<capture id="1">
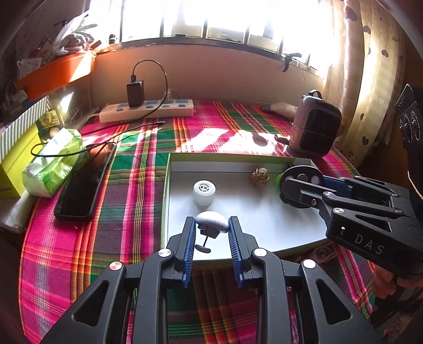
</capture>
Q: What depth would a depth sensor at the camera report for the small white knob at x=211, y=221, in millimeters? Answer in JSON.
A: {"estimate_mm": 108}
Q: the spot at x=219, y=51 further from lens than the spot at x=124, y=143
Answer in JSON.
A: {"estimate": true}
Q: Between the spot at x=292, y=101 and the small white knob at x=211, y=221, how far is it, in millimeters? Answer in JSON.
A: {"estimate_mm": 641}
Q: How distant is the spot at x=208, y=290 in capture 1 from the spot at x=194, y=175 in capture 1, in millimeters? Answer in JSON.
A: {"estimate_mm": 154}
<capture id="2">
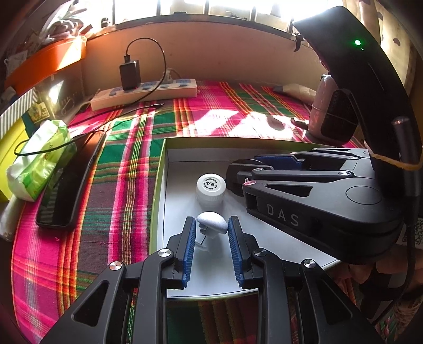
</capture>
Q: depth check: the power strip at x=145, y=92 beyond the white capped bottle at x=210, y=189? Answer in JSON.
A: {"estimate": true}
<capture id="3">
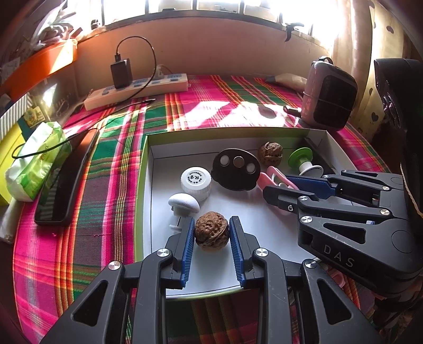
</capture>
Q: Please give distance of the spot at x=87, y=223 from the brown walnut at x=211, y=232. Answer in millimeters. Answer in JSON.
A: {"estimate_mm": 126}
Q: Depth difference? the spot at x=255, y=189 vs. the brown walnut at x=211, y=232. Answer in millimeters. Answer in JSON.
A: {"estimate_mm": 54}
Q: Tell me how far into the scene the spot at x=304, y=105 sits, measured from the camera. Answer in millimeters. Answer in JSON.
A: {"estimate_mm": 241}
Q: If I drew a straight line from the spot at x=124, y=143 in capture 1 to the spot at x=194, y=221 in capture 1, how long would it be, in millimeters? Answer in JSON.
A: {"estimate_mm": 252}
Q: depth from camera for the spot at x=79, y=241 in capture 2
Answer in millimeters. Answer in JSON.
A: {"estimate_mm": 112}
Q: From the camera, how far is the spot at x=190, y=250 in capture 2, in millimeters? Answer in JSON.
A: {"estimate_mm": 87}
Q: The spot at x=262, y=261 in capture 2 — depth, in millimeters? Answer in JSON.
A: {"estimate_mm": 70}
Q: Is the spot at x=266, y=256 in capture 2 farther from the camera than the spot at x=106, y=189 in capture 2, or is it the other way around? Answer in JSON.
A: {"estimate": "spot at x=106, y=189 in capture 2"}
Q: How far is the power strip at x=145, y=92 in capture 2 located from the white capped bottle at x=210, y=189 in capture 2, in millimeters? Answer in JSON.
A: {"estimate_mm": 277}
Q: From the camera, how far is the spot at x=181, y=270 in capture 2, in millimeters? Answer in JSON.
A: {"estimate_mm": 70}
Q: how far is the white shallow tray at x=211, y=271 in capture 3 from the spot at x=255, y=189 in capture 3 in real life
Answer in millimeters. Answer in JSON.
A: {"estimate_mm": 89}
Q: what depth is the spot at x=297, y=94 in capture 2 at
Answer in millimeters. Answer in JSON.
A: {"estimate_mm": 384}
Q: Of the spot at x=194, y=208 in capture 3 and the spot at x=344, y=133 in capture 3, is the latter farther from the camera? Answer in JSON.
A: {"estimate": true}
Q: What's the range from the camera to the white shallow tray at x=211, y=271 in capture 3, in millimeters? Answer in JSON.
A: {"estimate_mm": 110}
